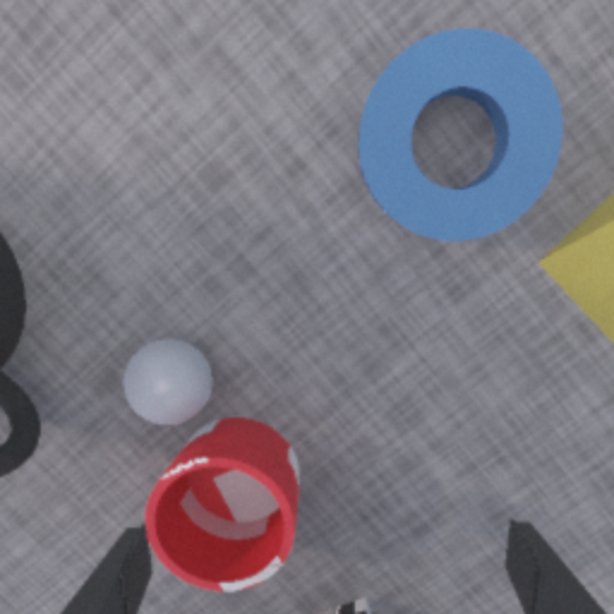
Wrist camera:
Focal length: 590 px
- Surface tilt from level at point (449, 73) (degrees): 1
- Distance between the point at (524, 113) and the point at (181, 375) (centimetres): 14.5
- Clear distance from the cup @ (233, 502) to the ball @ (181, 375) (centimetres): 0.9
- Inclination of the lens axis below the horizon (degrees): 78
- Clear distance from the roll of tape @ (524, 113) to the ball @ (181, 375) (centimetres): 8.6
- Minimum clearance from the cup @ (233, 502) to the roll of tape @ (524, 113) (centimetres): 9.6
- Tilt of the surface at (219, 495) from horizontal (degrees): 0
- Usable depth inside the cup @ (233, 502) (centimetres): 3.9
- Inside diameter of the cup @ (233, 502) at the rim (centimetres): 4.7
